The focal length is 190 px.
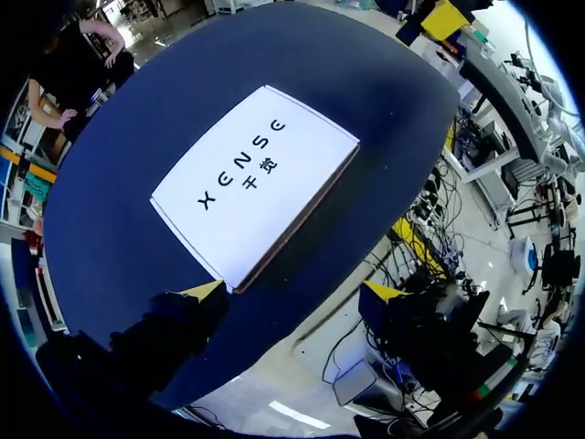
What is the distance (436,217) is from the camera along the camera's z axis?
3.202ft

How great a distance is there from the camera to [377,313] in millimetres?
76

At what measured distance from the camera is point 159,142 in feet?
0.746

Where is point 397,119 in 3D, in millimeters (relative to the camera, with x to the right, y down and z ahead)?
(160, -148, 243)

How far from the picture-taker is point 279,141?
184 millimetres

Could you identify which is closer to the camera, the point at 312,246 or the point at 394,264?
the point at 312,246

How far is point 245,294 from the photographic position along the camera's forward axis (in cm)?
19.4

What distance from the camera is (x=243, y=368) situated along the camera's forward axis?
17.5cm

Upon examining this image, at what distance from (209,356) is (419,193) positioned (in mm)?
347

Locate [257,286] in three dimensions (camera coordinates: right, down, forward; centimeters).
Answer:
(-4.0, 7.8, 19.6)

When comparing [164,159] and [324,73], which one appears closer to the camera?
[164,159]

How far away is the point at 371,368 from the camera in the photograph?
2.096 ft

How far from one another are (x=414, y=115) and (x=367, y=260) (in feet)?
2.490

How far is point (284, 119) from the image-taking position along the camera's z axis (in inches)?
7.47

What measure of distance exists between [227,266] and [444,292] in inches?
39.08

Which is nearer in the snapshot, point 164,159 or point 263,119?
point 263,119

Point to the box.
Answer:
(257, 182)

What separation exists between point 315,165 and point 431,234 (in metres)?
1.165
